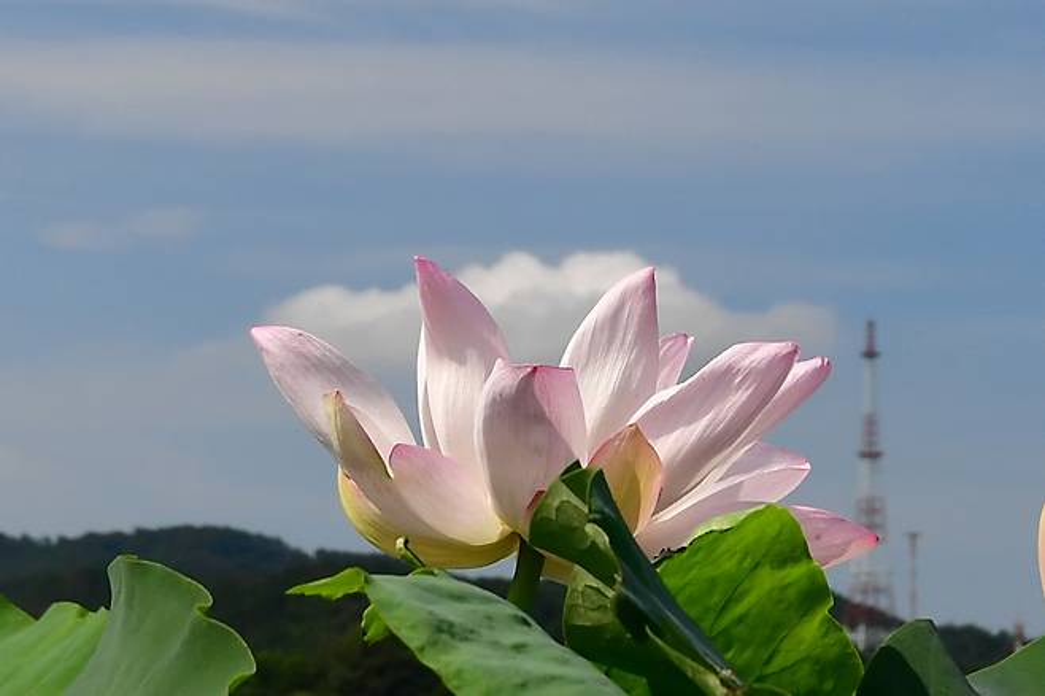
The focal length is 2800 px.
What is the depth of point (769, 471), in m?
1.02
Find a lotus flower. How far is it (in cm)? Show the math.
Location: (553, 429)
Edge pixels: (296, 410), (872, 534)
Apparent size = √((872 - 296)² + (534 - 410)²) = 589 px
True size ≈ 20.7 cm
Distance = focal length × true size / apparent size = 2800 × 20.7 / 589 = 98.4 cm
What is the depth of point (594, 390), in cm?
98.0
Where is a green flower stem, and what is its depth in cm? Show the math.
Location: (526, 577)
Edge pixels: (521, 609), (529, 545)
Apparent size = √((529 - 521)² + (609 - 545)²) = 64 px
True size ≈ 2.2 cm
Distance = focal length × true size / apparent size = 2800 × 2.2 / 64 = 96.3 cm
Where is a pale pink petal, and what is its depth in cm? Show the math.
Location: (453, 361)
Edge pixels: (448, 274), (461, 463)
Apparent size = √((461 - 448)² + (463 - 274)²) = 189 px
True size ≈ 6.7 cm
Distance = focal length × true size / apparent size = 2800 × 6.7 / 189 = 99.3 cm
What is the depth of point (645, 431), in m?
0.97
